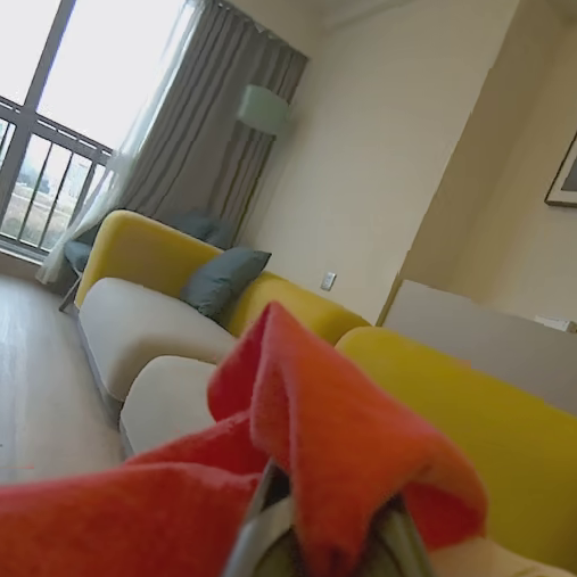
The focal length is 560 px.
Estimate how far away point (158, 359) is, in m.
1.634
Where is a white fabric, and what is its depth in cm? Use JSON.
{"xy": [125, 157], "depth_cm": 341.1}
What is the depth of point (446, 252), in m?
2.380
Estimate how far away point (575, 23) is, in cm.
231.5
